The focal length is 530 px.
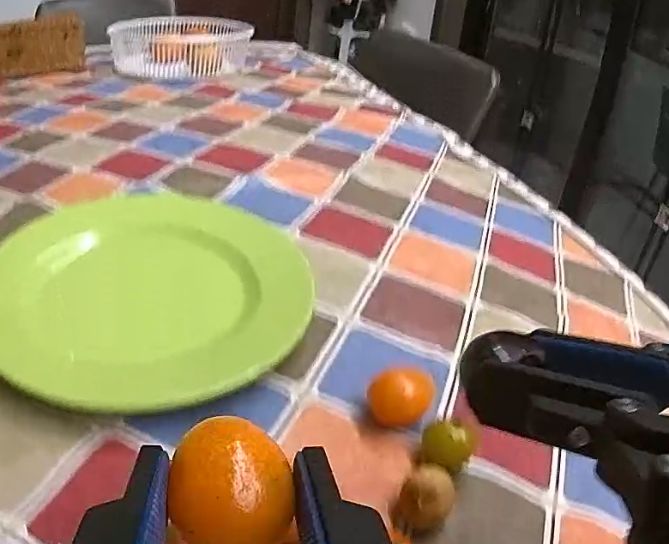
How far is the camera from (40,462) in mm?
208

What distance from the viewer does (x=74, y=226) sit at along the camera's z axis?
13.97 inches

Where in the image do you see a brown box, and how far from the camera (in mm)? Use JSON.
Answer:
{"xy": [19, 47], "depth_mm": 746}

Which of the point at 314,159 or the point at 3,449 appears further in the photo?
the point at 314,159

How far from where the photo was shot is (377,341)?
1.085ft

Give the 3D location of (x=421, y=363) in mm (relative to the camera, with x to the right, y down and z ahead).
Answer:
(55, 55, 320)

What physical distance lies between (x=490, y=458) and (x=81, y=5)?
130.6 cm

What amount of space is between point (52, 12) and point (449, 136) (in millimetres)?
984

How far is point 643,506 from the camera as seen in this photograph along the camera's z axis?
8.2cm

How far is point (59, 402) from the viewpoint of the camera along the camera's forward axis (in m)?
0.219

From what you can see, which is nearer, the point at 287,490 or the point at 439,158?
the point at 287,490

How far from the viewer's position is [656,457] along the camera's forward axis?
0.090 metres

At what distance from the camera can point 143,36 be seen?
0.753 m

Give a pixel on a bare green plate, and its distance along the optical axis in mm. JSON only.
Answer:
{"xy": [143, 303], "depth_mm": 314}

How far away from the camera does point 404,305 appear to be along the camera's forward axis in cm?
36.8

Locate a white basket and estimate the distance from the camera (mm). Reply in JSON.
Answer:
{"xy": [179, 45], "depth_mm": 762}

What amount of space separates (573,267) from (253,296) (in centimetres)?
31.9

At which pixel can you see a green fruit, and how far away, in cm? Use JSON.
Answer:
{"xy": [448, 444], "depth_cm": 24.4}

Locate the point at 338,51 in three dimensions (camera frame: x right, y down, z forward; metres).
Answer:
(0.048, -0.946, 2.145)

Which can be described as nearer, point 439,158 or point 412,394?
point 412,394

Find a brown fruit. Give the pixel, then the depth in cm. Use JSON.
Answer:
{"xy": [428, 498], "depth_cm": 21.5}

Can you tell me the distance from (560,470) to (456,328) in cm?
12.3
